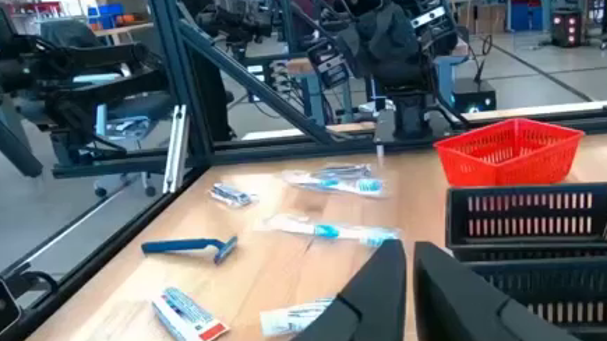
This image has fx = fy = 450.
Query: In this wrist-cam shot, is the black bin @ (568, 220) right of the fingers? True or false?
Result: true
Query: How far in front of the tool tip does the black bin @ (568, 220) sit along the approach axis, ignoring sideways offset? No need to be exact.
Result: approximately 298 millimeters
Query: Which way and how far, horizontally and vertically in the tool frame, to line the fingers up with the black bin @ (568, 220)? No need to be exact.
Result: 180 millimeters to the right; 129 millimeters down
